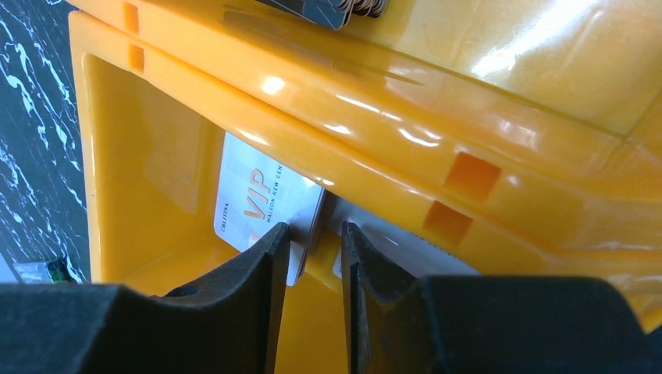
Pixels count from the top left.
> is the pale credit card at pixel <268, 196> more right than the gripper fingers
nope
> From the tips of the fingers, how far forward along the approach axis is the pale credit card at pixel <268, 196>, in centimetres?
approx. 1.2 centimetres
